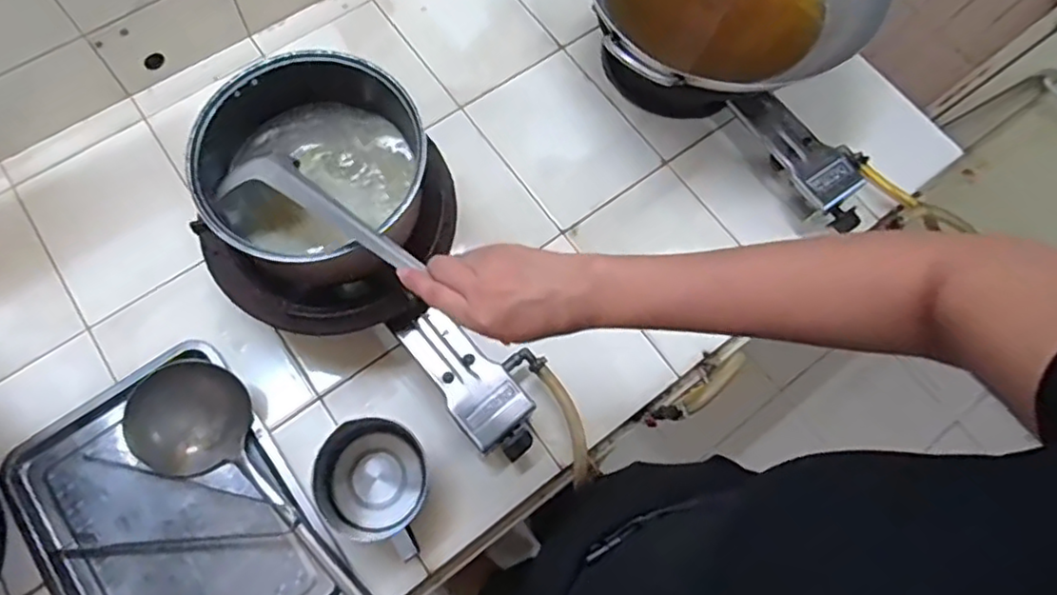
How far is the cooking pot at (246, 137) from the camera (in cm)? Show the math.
Edge pixels: (184, 167), (426, 167)
Physical size ≈ 26.4 cm
Size in the image = 426 - 184 = 242 px
Focal length ≈ 640 px
Depth = focal length · physical size / size in the image = 640 · 26.4 / 242 = 69.8 cm
